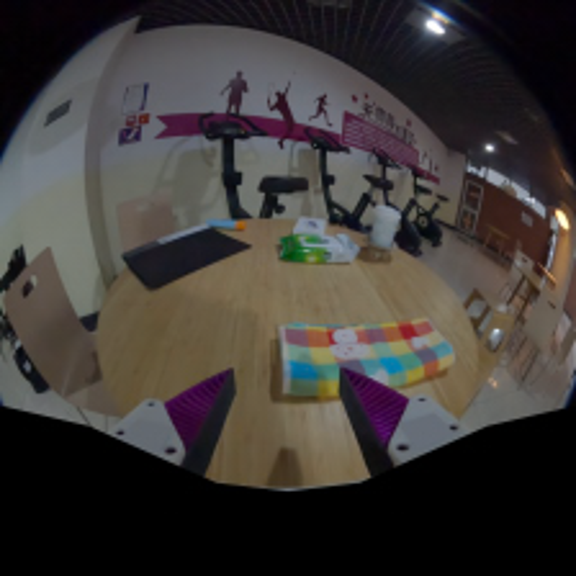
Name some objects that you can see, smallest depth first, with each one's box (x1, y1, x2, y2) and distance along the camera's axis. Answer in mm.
1. colorful checkered towel: [280, 319, 455, 396], 306 mm
2. black mat: [123, 229, 249, 291], 495 mm
3. green white wipes package: [280, 234, 360, 265], 580 mm
4. white plastic cup: [370, 206, 401, 249], 596 mm
5. wooden chair: [116, 190, 175, 252], 1087 mm
6. black exercise bike: [198, 113, 309, 219], 1366 mm
7. black exercise bike: [303, 129, 375, 234], 2250 mm
8. black exercise bike: [365, 149, 422, 257], 3039 mm
9. black exercise bike: [411, 170, 450, 247], 3859 mm

